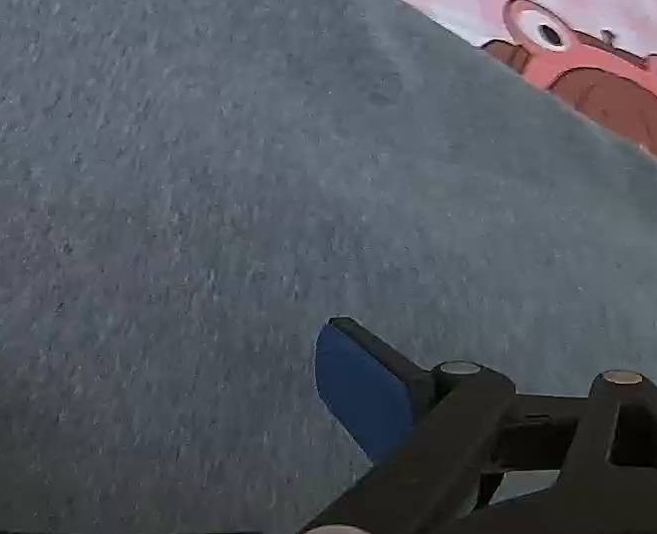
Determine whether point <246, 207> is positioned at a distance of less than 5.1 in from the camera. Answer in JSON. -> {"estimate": false}
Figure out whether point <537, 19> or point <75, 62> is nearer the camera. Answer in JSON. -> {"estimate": "point <75, 62>"}
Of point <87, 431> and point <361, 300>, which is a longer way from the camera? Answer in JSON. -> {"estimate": "point <361, 300>"}
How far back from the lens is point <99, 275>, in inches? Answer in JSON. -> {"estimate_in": 6.3}
